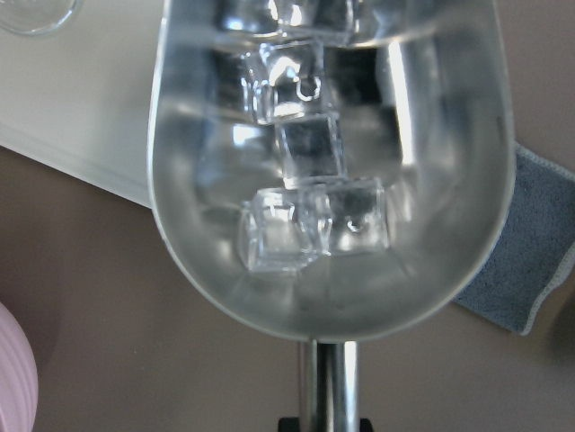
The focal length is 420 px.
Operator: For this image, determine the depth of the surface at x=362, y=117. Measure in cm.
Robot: 17.0 centimeters
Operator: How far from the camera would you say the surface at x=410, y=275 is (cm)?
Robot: 15.2 centimeters
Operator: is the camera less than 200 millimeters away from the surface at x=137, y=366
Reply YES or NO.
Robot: NO
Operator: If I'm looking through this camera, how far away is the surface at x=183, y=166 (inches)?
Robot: 6.0 inches
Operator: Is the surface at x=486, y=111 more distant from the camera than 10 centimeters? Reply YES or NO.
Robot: YES
